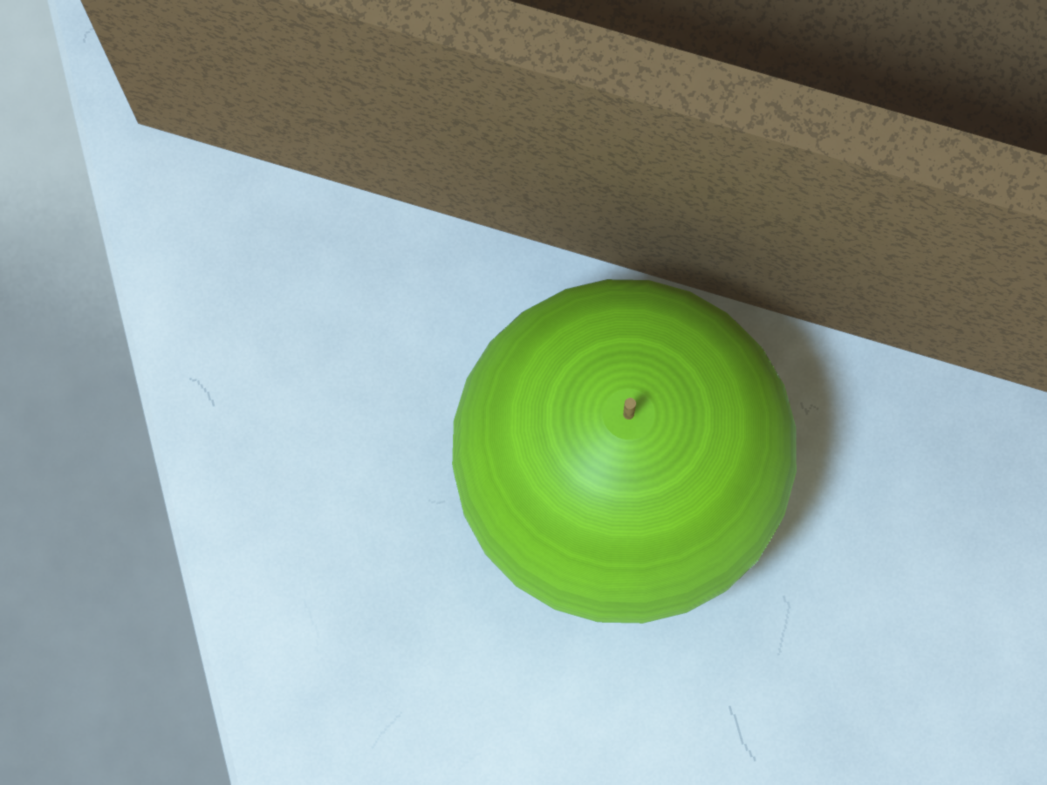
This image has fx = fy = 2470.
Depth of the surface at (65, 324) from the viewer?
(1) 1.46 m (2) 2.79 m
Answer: (1) 1.46 m
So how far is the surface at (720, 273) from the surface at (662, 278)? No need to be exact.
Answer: 0.02 m
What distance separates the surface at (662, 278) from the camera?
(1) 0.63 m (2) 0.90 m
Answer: (1) 0.63 m
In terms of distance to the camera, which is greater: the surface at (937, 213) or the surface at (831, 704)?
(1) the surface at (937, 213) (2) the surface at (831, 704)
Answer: (2) the surface at (831, 704)
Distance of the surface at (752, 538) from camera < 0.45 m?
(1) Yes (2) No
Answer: (2) No
